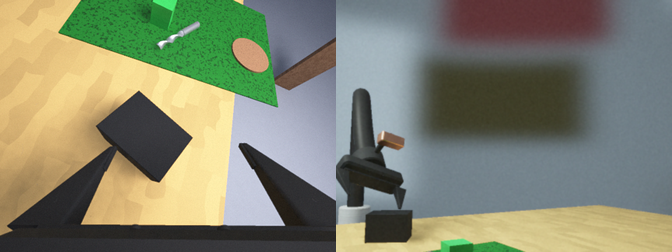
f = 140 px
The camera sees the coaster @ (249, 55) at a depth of 31 cm.
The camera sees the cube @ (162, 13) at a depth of 25 cm.
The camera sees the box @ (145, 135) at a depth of 14 cm.
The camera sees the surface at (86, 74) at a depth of 20 cm.
